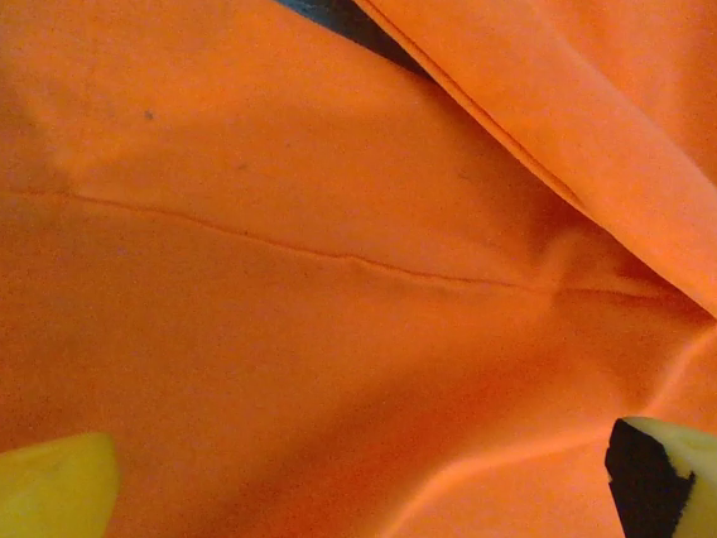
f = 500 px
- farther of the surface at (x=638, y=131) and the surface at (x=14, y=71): the surface at (x=638, y=131)
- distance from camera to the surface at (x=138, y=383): 11.0 cm
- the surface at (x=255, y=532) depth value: 11.6 cm
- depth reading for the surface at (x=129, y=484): 10.9 cm
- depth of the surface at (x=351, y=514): 12.3 cm
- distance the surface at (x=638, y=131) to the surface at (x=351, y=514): 12.6 cm
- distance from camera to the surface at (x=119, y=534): 10.7 cm
